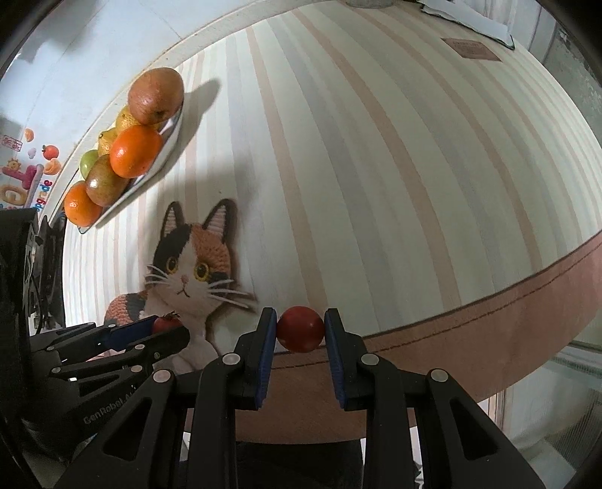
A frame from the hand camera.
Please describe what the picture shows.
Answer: The picture shows a table with a striped cloth, on which there are a plate of fruit and a cat-shaped item, while black robotic grippers are visible in the foreground.
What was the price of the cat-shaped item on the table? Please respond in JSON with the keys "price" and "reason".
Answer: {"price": null, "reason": "The price of the cat-shaped item cannot be determined from the photo."}
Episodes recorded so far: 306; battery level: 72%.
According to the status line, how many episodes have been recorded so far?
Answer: 306 episodes.
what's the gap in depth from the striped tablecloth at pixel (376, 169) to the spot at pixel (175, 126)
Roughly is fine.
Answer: 4 centimeters.
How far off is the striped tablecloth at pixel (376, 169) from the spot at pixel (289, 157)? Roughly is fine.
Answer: 7 centimeters.
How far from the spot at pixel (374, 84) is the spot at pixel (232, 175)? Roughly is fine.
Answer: 15 centimeters.
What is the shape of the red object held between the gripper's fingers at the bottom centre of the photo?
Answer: Round, like a ball.
